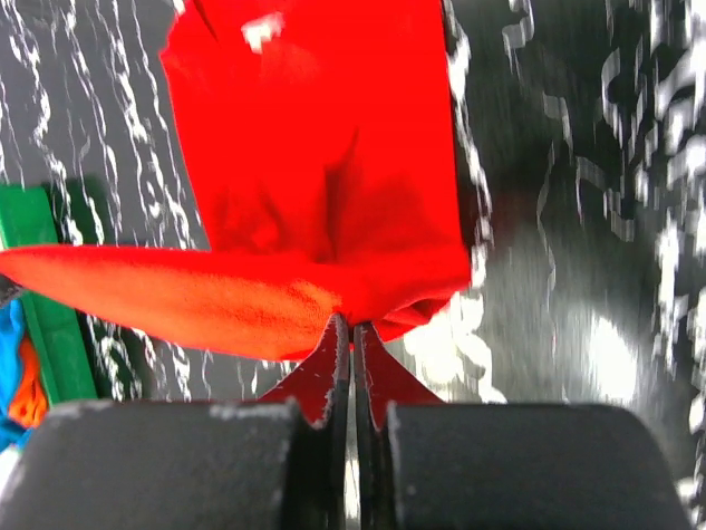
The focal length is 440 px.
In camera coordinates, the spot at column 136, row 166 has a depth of 44 centimetres.
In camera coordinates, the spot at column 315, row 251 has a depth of 33 centimetres.
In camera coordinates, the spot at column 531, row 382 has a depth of 29 centimetres.
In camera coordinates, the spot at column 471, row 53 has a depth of 26 centimetres.
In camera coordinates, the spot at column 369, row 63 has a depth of 29 centimetres.
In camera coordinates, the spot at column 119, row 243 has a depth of 48 centimetres.
